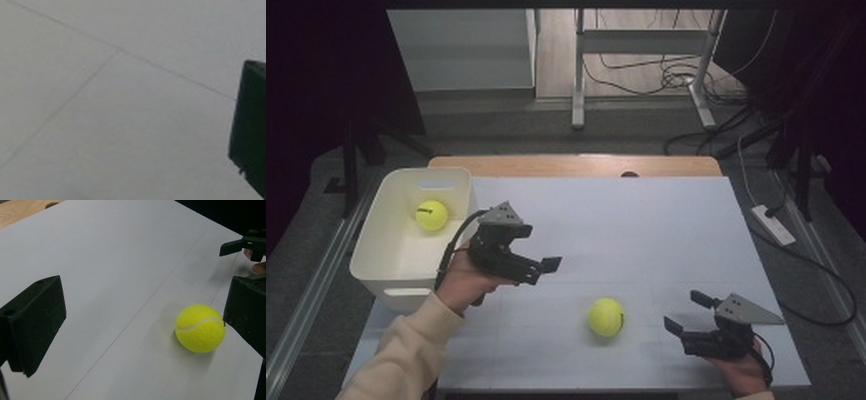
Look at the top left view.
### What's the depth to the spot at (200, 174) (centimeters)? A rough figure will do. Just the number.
16

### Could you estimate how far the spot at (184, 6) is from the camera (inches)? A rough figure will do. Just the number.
9

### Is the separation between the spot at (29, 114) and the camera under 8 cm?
No.

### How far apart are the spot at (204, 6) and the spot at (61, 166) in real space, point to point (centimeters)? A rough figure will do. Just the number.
11

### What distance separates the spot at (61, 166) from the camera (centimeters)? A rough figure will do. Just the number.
15

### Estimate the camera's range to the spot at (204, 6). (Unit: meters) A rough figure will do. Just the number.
0.22

